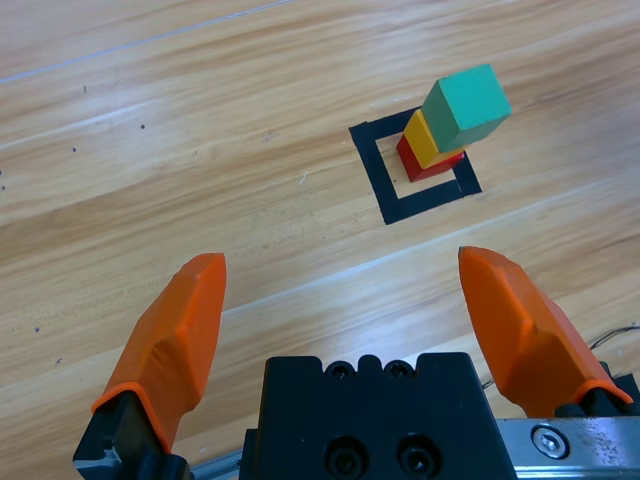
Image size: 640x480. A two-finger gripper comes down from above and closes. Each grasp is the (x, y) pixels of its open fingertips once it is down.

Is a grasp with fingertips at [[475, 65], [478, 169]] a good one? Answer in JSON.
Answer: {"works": true}

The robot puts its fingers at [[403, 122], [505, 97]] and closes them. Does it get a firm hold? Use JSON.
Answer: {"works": true}

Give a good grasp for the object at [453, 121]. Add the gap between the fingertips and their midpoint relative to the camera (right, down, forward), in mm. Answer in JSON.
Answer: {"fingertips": [[428, 69], [470, 172]], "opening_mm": 87, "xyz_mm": [98, -93, 296]}

